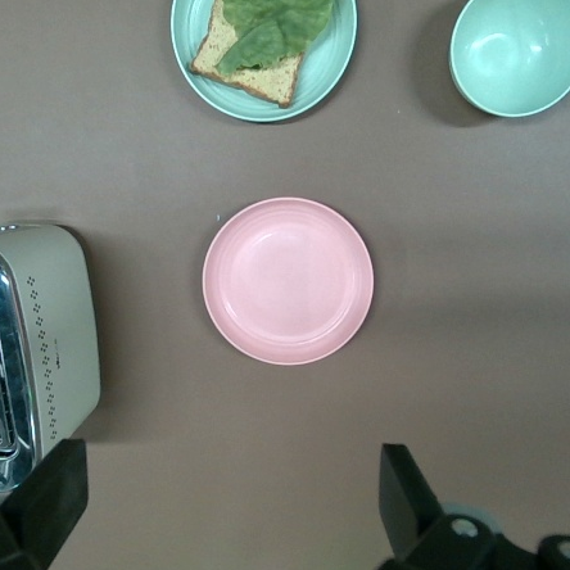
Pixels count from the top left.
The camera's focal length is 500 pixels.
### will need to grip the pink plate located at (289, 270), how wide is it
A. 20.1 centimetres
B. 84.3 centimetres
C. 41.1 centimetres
A

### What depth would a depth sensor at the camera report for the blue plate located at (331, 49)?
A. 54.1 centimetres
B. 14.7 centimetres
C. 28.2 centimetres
A

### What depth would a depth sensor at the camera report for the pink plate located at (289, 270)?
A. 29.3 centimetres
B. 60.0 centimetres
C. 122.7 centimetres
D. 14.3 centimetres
B

